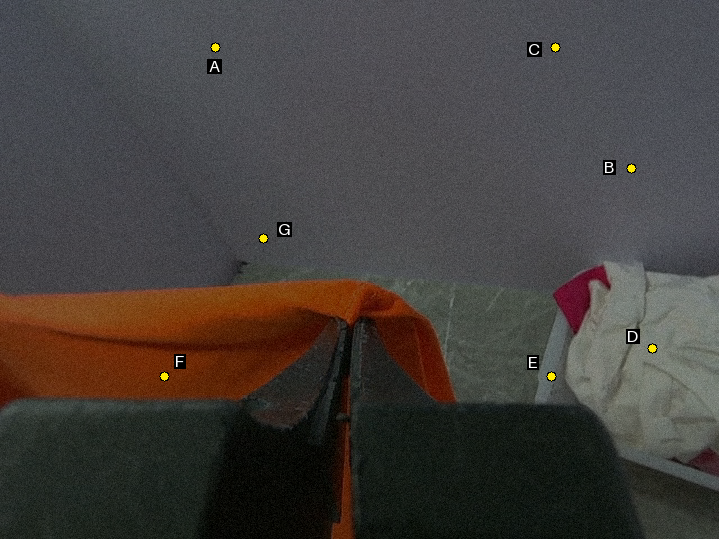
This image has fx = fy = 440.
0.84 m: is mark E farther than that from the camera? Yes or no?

no

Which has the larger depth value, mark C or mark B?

Mark B sits farther back.

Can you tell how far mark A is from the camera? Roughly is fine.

0.65 m.

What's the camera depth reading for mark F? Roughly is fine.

The depth is 0.19 m.

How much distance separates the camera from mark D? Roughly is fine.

Looks like 0.51 m.

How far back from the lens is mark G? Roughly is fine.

Roughly 1.02 m.

